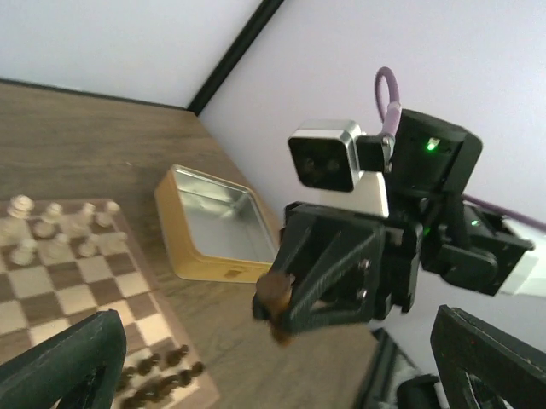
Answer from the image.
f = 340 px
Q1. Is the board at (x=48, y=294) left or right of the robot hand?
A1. left

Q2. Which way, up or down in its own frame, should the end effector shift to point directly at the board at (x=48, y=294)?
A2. Down.

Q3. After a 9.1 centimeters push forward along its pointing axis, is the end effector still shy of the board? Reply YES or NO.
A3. YES.

